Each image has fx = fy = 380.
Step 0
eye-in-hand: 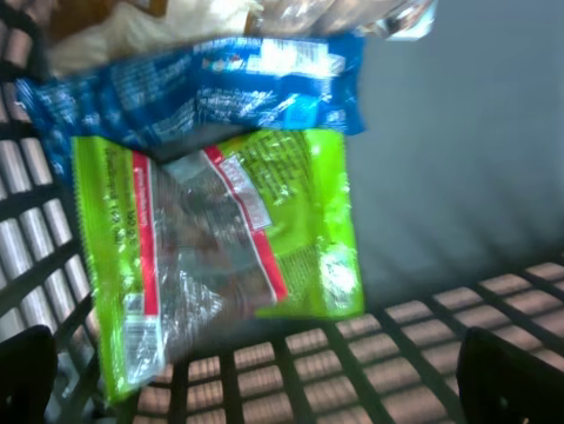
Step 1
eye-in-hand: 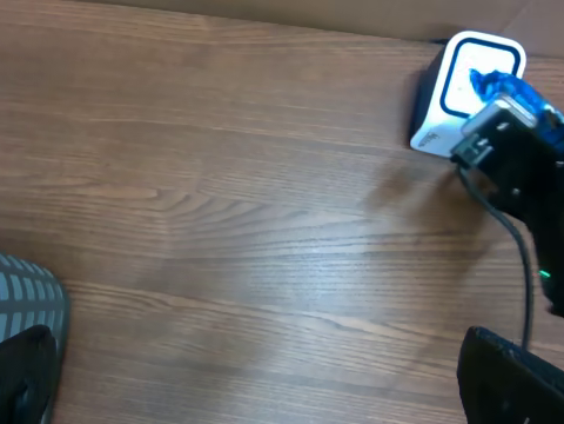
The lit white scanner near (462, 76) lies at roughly 43.9cm from the camera.
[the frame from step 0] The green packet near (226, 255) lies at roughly 21.7cm from the camera.
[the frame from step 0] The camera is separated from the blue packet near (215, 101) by 21.3cm.
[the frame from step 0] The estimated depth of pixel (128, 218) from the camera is 18.9cm.
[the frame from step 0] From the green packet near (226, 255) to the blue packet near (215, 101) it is 8.7cm.
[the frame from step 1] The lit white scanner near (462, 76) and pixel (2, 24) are 59.6cm apart.
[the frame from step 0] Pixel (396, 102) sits 26.0cm from the camera.
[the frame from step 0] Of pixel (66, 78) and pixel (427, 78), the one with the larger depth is pixel (427, 78).
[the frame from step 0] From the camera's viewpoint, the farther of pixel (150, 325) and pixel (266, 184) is pixel (266, 184).
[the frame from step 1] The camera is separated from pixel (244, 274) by 45.2cm.
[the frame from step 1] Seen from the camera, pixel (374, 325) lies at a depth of 45.3cm.
